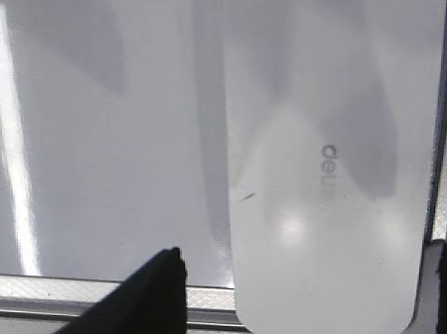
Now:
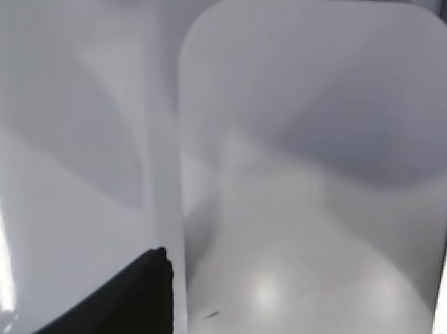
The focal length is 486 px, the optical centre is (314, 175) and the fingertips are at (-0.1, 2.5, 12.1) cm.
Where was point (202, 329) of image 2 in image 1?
[240, 210]
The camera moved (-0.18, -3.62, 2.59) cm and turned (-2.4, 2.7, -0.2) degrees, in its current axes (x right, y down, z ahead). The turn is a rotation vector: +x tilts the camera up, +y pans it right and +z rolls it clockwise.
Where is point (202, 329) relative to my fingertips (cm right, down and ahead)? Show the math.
Match in image 1: (240, 210)
Lens distortion: small
With the camera's turn undone = (240, 210) rotated by (2.4, -2.7, 0.2) degrees = (216, 189)
Disparity in y = 189 − 329 = -140 px
Pixels from centre = 189 − 175 = 14 px
Depth = (focal length × move down − pixels from centre × move ahead) ÷ disparity = (486 × (-3.62) − 14 × 2.59) ÷ (-140) = (-1759.32 − 36.26) ÷ (-140) = -1795.58 ÷ (-140) = 12.8 cm
Right of the camera = (x − centre x) × depth ÷ focal length = (202 − 314) × 12.8 ÷ 486 = -2.9 cm
Down from the camera = (y − centre y) × depth ÷ focal length = (329 − 175) × 12.8 ÷ 486 = 4.1 cm
Offset = (right, down, depth) − fingertips = (-2.9, 4.1, 12.8) − (-0.1, 2.5, 12.1) = (-2.8, 1.6, 0.7) cm
Between the fingers? maybe
